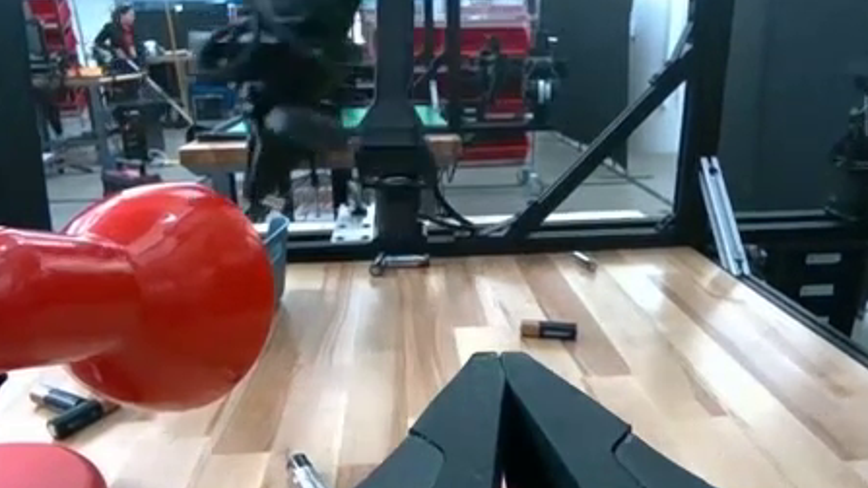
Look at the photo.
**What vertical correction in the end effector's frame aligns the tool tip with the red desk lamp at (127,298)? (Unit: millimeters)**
Move 49 mm down.

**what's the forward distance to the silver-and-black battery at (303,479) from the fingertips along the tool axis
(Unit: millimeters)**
Approx. 205 mm.

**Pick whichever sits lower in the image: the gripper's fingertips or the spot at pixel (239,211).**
The gripper's fingertips are lower in the image.

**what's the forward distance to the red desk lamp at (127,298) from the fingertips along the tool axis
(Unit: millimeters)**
Approx. 160 mm.

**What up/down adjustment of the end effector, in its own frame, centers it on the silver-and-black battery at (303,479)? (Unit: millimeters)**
Go 181 mm down.

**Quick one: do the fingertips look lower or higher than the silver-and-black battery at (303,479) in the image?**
The fingertips are higher in the image.

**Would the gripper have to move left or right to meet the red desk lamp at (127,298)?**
Going by the photo, left.

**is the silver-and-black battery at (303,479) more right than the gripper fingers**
no

